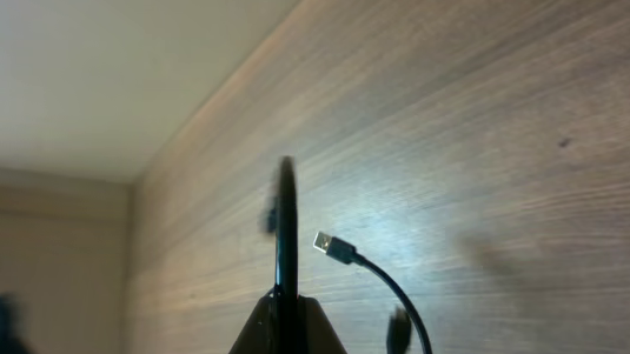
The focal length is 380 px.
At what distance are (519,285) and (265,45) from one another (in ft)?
1.565

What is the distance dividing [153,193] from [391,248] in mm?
733

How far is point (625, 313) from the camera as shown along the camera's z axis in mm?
227

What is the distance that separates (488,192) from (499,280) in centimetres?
6.4

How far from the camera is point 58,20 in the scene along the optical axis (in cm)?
50.6

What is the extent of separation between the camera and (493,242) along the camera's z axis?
28.8 cm

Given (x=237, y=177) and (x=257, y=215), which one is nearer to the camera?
(x=257, y=215)

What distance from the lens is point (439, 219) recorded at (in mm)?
324

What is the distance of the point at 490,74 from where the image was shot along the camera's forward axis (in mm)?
308

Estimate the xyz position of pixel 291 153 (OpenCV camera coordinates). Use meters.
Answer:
(-0.032, -0.031, 0.498)

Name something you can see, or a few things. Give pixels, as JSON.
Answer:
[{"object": "USB plug", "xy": [325, 245]}]

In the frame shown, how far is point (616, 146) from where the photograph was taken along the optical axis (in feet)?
0.791

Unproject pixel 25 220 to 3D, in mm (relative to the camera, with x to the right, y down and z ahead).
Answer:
(-726, 110, 904)

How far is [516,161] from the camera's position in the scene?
0.284 m

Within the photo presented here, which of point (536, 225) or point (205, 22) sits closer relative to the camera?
point (536, 225)

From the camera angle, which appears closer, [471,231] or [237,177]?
[471,231]

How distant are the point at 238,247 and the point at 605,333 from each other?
43.8 centimetres

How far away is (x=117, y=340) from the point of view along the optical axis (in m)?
0.954
